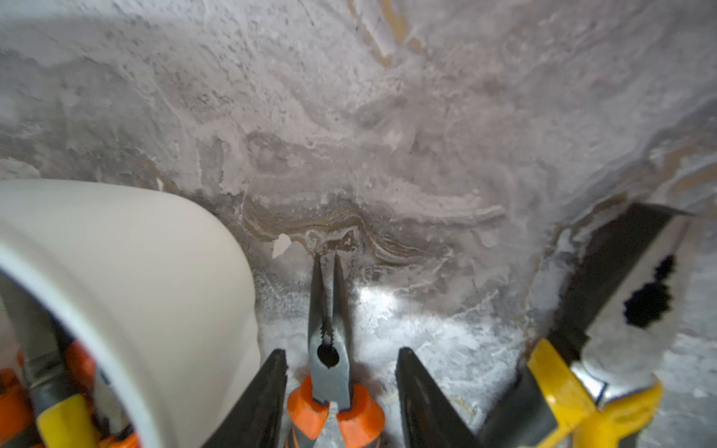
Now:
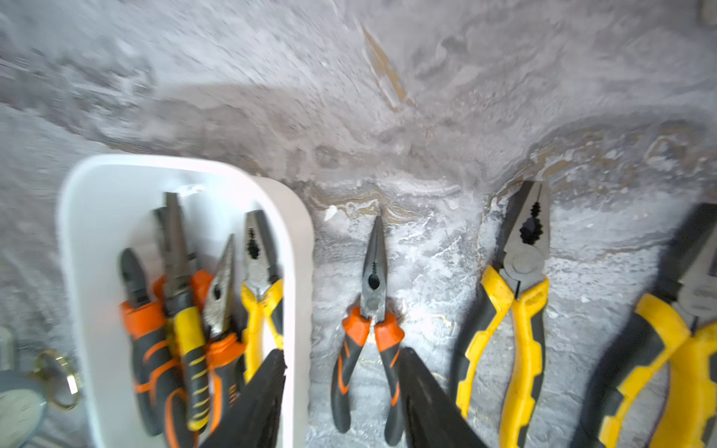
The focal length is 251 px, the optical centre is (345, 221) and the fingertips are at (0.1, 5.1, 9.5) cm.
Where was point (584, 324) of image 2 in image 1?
[691, 426]
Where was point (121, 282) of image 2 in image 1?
out of view
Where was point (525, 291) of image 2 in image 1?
[615, 401]
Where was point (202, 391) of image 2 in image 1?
out of view
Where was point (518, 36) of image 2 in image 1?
out of view
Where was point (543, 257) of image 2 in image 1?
[661, 349]
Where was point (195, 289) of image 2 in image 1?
[74, 366]
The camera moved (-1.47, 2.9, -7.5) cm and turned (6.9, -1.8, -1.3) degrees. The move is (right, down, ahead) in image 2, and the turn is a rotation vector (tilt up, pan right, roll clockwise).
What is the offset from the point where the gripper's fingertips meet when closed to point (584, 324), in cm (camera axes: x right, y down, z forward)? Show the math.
In image 1: (691, 426)
Lens distortion: small, but non-square pixels can throw off triangulation
Estimated depth ≈ 16.0 cm
Right of the camera ≈ 15.3 cm
Down from the camera ≈ 6.1 cm
From the fingertips = (right, down, depth) - fingertips = (15.3, 6.1, 16.0) - (0.1, 5.1, 9.5) = (15.2, 1.0, 6.5) cm
Between the fingers? no
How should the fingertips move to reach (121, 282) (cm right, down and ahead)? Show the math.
In image 1: out of view, so can't triangulate
Estimated depth ≈ 18.7 cm
Right of the camera ≈ -16.7 cm
Down from the camera ≈ 4.3 cm
From the fingertips = (right, down, depth) - fingertips = (-16.7, 4.3, 18.7) - (0.1, 5.1, 9.5) = (-16.8, -0.8, 9.2) cm
Between the fingers? no
